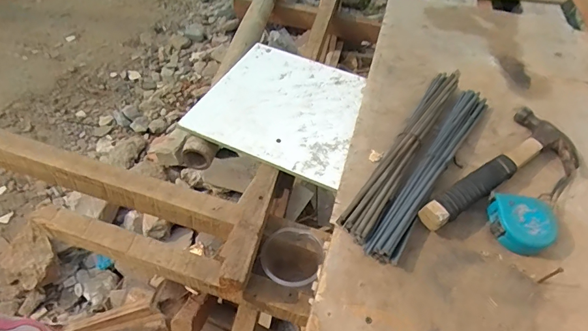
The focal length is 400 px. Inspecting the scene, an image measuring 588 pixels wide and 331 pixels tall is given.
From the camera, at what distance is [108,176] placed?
2.082ft

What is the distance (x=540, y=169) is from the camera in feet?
2.120

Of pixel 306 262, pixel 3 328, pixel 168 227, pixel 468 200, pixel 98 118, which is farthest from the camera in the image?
pixel 98 118

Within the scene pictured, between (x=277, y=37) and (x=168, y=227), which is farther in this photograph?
(x=277, y=37)

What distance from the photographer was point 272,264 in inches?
24.95

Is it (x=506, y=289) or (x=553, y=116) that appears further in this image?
(x=553, y=116)

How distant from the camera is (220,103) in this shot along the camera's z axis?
0.696m

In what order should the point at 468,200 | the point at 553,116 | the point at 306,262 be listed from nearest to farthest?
the point at 468,200, the point at 306,262, the point at 553,116

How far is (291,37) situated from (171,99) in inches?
33.60

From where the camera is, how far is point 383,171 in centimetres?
57.6

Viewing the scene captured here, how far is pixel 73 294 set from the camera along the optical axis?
4.516 feet

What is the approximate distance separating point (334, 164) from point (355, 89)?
206mm

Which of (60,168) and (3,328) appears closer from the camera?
(3,328)

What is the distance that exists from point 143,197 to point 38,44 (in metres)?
1.878

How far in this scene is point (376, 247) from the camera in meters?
0.499

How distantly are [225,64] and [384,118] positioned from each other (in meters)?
0.340

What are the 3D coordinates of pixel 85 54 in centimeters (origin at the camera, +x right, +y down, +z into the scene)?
(-121.8, -64.8, 231.8)

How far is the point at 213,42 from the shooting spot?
266.2 cm

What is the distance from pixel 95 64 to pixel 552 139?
2.458m

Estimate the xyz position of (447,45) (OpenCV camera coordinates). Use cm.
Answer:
(33.9, -26.4, 87.9)

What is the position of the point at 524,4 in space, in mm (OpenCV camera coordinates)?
(628, -438, 1084)

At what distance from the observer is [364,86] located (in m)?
0.766

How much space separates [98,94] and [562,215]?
2068 millimetres
